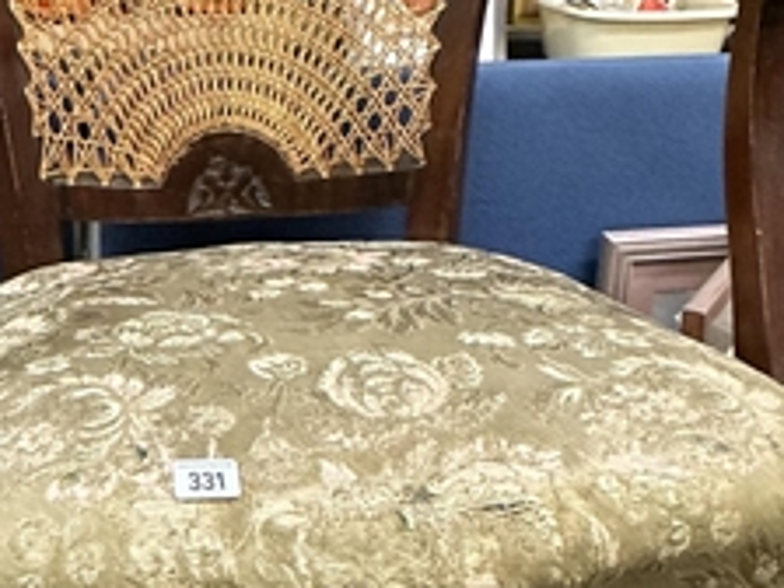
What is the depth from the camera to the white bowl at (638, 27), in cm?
161.7
